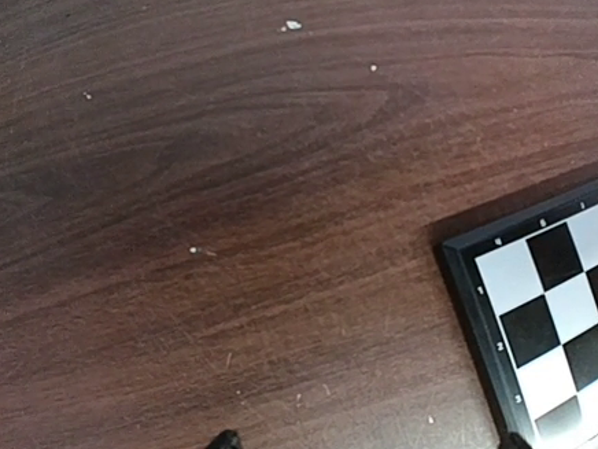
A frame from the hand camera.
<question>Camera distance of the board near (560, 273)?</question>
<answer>8.9 in</answer>
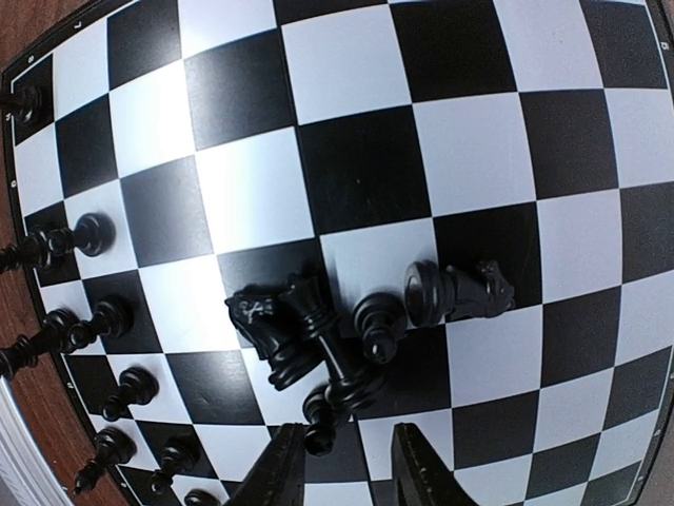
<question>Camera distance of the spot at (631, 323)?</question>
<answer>3.7 in</answer>
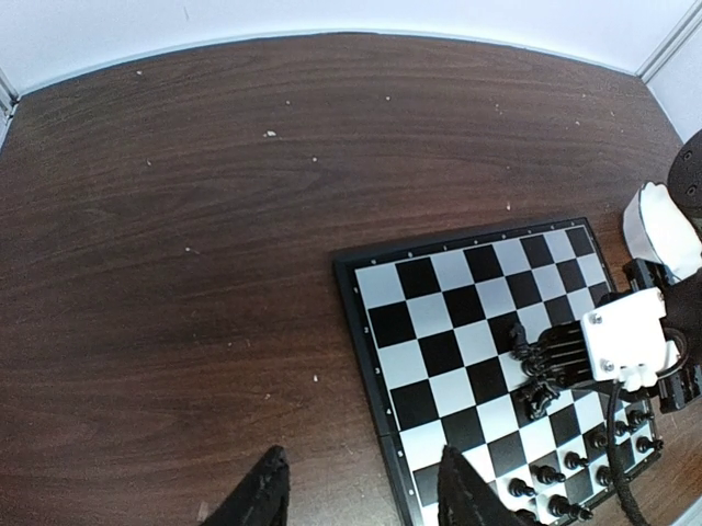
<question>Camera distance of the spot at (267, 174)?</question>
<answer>12.9 in</answer>
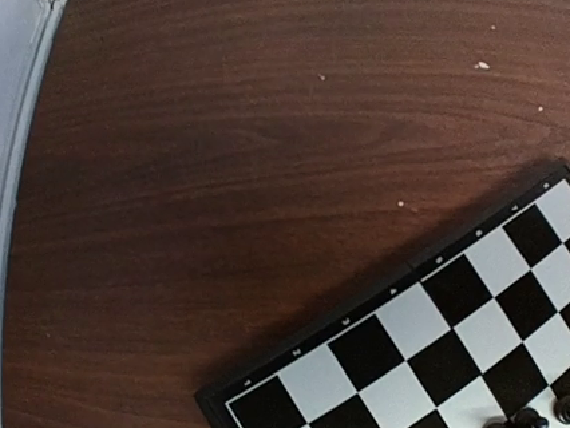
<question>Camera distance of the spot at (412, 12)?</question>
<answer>13.4 in</answer>
